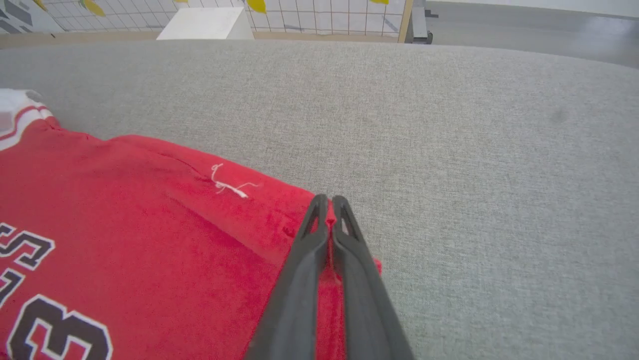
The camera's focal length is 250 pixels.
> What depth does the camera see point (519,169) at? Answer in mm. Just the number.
179
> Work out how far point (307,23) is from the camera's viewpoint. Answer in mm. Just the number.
728
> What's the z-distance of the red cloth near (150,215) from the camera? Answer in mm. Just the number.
172
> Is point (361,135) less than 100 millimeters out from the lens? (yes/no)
no
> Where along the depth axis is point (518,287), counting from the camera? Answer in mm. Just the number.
143
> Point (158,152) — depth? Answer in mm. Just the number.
184
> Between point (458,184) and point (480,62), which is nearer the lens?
point (458,184)
